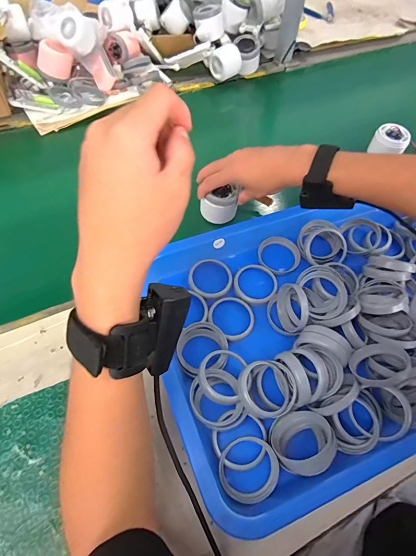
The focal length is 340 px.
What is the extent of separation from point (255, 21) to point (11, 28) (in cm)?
49.9

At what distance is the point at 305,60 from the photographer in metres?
0.800

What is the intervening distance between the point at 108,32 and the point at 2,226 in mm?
504

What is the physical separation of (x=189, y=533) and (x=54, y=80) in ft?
2.517

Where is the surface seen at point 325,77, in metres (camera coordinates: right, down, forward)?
(0.305, -0.518, 0.869)

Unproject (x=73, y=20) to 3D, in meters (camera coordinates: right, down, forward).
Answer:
(-0.244, -0.465, 0.607)

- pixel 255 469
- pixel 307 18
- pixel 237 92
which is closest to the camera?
pixel 255 469

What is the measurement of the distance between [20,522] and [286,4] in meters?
0.949

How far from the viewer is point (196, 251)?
0.454 metres

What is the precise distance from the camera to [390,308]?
392 millimetres

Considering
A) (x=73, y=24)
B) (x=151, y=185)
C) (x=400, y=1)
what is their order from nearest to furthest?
(x=151, y=185) < (x=73, y=24) < (x=400, y=1)

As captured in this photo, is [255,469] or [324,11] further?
[324,11]

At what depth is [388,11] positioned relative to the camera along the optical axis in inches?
37.92

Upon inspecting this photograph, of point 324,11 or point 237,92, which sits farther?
point 324,11

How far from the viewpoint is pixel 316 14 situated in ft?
3.012

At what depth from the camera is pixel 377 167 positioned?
36.0cm

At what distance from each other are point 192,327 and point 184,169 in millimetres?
225

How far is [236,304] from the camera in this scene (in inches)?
17.06

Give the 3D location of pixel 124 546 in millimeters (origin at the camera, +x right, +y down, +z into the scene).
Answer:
(-58, 185, 232)

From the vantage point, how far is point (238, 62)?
0.712 m

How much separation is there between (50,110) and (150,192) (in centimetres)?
57.3

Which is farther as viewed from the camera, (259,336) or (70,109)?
(70,109)

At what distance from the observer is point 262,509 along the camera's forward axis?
1.043 feet
